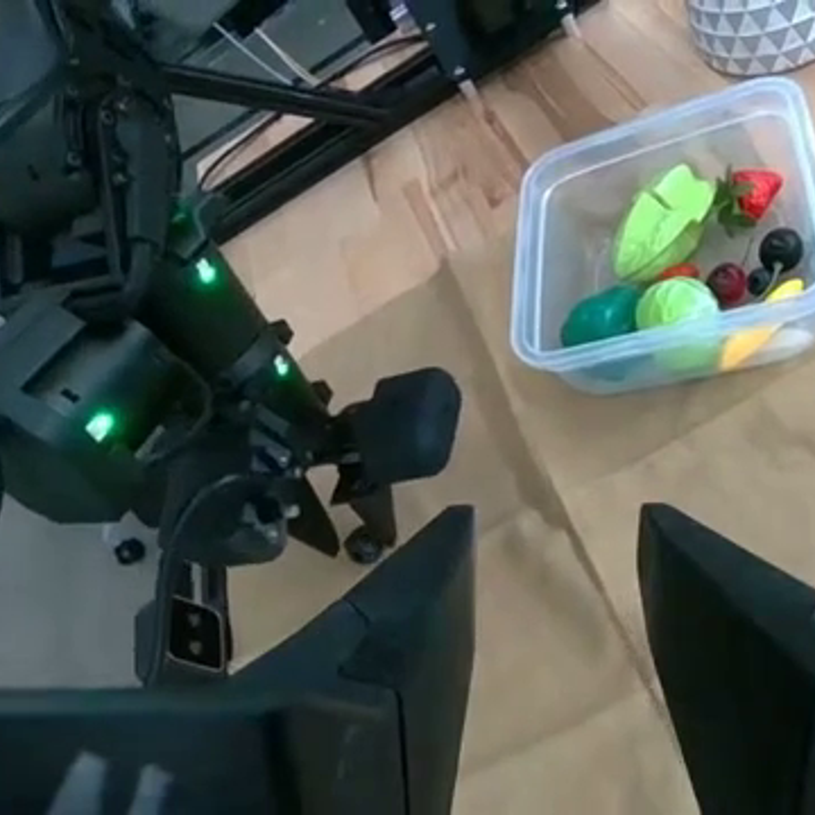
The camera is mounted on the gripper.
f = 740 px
How far apart are the jaw tips and the dark cherry at (782, 247)? Round it. Don't use digits.
Answer:
thirty-six centimetres
